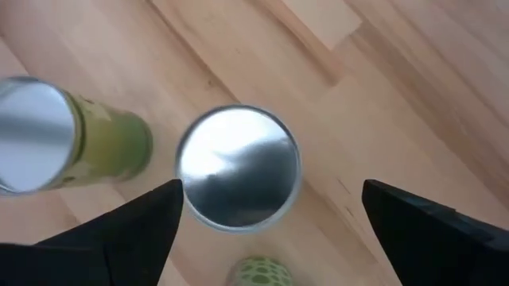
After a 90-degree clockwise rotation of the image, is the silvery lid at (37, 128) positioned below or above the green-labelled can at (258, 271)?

above

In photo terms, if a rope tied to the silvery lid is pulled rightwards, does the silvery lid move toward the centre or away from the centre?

toward the centre

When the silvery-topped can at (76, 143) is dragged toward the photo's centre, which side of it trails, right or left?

left

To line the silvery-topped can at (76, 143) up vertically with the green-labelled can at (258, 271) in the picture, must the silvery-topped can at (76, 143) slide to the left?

no

